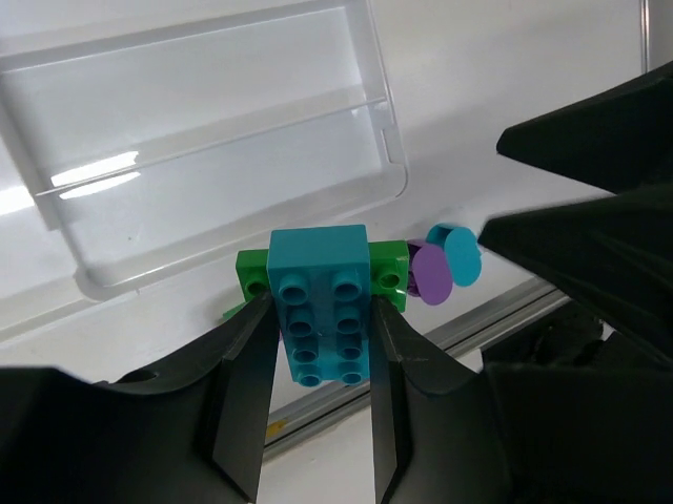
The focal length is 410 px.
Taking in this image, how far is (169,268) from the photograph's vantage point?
1.072ft

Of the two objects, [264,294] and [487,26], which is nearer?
[264,294]

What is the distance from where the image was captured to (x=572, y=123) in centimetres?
18.2

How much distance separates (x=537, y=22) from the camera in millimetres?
424

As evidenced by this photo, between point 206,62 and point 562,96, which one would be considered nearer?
point 206,62

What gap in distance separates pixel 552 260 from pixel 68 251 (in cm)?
31.1

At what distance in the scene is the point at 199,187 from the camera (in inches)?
12.74

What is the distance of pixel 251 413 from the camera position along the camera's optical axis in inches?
4.07

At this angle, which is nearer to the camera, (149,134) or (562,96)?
(149,134)

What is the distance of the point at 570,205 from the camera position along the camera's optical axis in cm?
13.4

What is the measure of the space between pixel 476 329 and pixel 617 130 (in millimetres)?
329

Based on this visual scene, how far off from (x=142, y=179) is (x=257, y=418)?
253 millimetres

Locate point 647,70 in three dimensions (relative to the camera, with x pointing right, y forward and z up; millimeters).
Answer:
(384, 505, 229)

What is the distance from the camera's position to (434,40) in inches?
15.04

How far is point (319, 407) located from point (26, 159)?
1.060ft

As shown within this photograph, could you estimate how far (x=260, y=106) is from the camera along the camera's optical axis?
0.330 meters

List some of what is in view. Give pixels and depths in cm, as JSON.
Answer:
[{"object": "green brick", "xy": [250, 275], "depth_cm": 14.0}, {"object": "teal brick", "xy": [319, 299], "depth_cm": 13.5}]

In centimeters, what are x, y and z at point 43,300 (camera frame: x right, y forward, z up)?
(-21.3, 29.8, -3.3)
